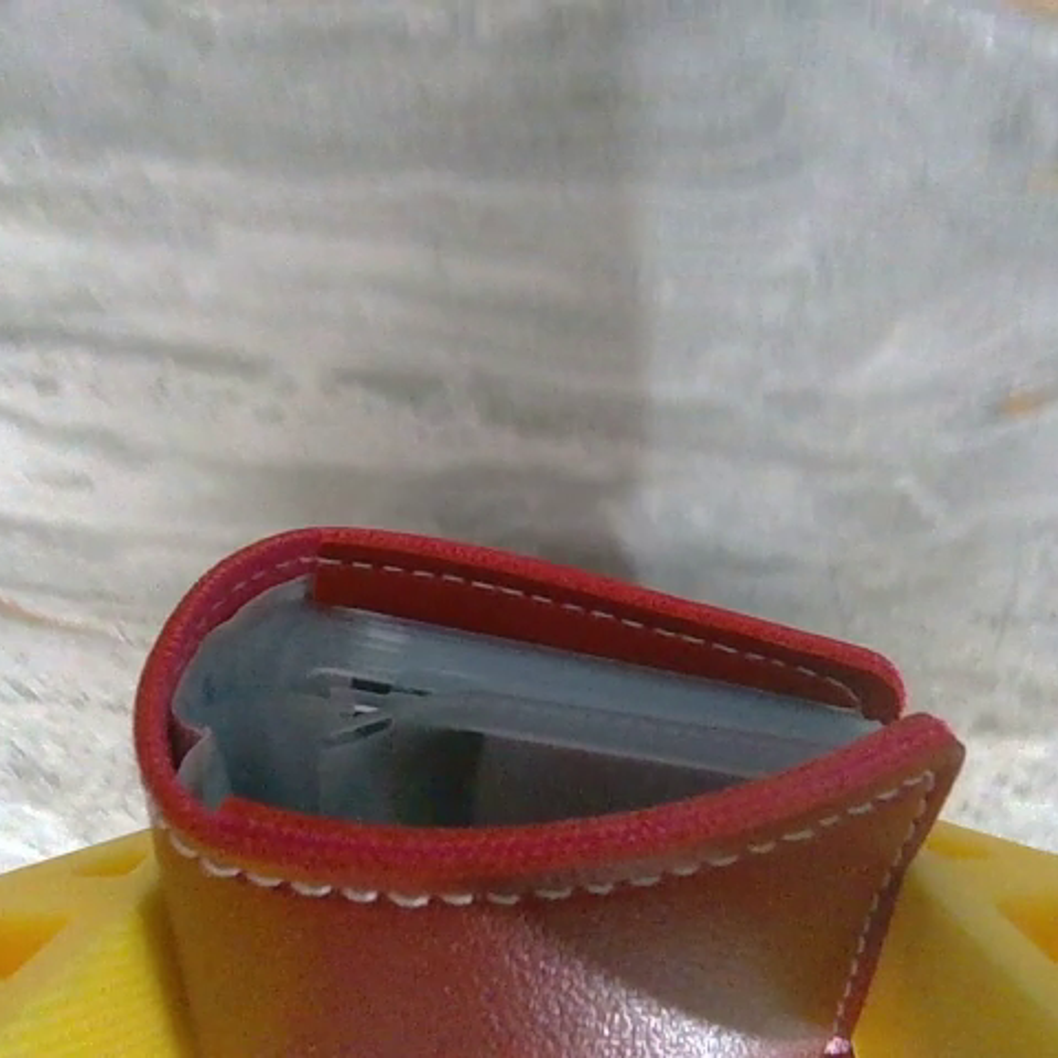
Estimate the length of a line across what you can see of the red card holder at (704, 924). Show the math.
Real span ≈ 6.0 cm
Edges: (148, 793), (944, 793)
Span in the image = 944 - 148 = 796 px
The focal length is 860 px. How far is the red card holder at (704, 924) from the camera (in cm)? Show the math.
Distance from the camera = focal length · real span / span in the image = 860 · 6.0 / 796 = 6.5 cm
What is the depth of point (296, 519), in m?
0.105
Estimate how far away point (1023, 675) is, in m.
0.101
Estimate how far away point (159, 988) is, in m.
0.075
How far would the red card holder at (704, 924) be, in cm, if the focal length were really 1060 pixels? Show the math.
Distance from the camera = focal length · real span / span in the image = 1060 · 6.0 / 796 = 8.0 cm
